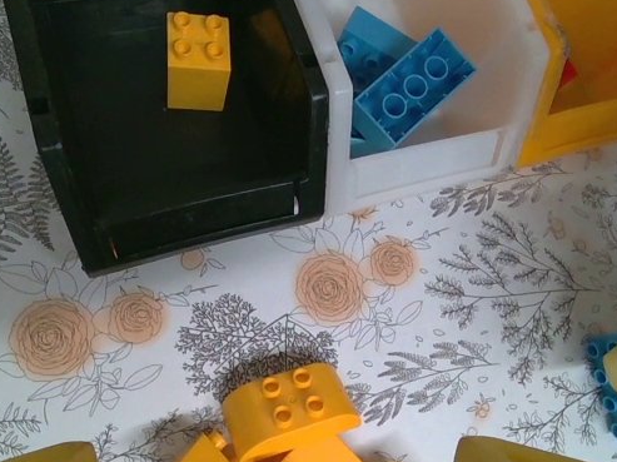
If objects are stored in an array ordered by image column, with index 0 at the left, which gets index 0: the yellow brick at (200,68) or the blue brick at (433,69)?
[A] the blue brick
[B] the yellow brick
B
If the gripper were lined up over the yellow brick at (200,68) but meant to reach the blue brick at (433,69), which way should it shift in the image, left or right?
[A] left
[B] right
B
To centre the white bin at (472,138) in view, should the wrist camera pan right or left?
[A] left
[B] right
B
